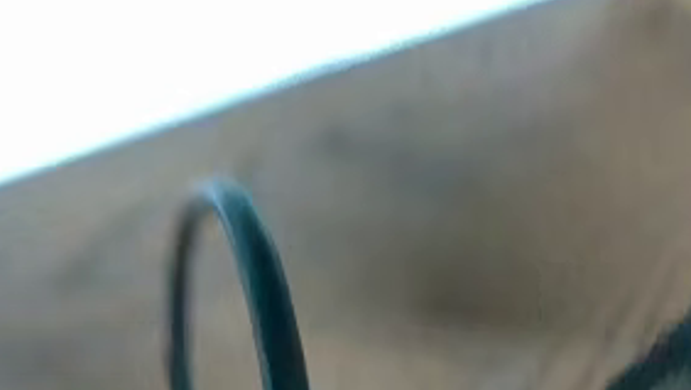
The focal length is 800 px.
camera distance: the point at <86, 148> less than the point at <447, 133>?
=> yep
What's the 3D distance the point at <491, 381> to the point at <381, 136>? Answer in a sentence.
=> The actual distance between the point at <491, 381> and the point at <381, 136> is close to 0.222 meters.
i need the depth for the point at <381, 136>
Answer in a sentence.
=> The camera sees the point at <381, 136> at a depth of 0.648 meters.
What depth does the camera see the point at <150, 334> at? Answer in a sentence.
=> The camera is separated from the point at <150, 334> by 0.487 meters.
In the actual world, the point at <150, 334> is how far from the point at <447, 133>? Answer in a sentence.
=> The straight-line distance between the point at <150, 334> and the point at <447, 133> is 0.304 meters.
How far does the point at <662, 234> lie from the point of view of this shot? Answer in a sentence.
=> The estimated depth of the point at <662, 234> from the camera is 0.636 meters.
